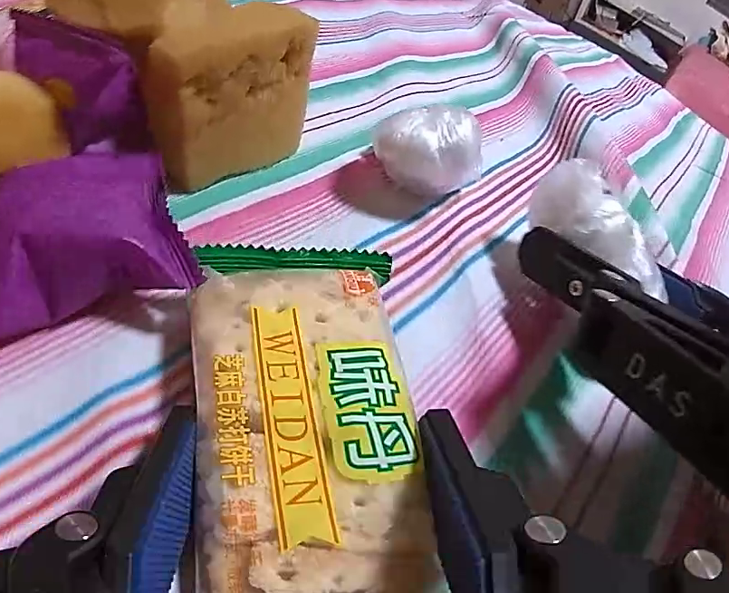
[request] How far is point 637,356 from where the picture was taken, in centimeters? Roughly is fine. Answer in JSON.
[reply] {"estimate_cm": 12}
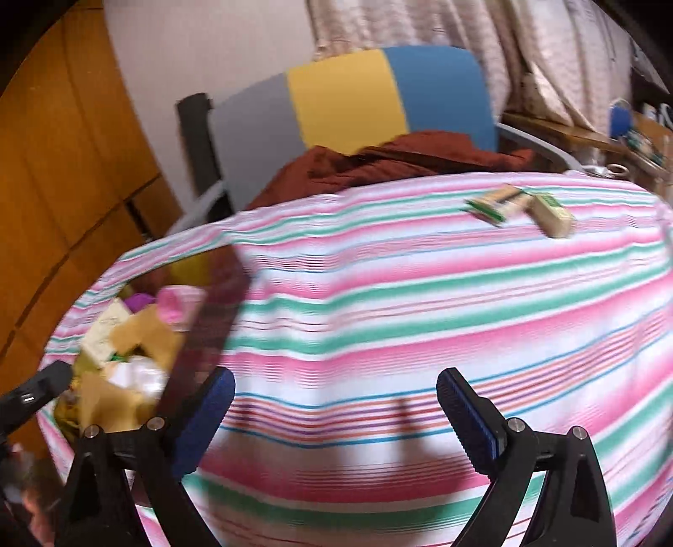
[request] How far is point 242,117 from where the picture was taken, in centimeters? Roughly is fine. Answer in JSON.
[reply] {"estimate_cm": 78}
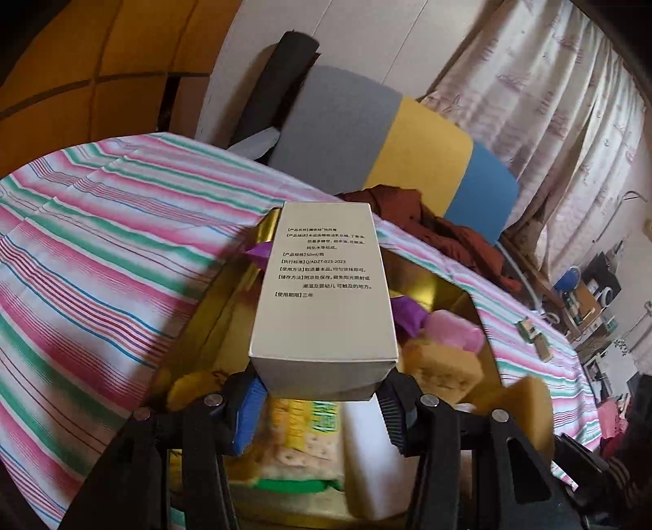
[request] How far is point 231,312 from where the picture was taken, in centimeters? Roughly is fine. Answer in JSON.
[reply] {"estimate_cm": 20}
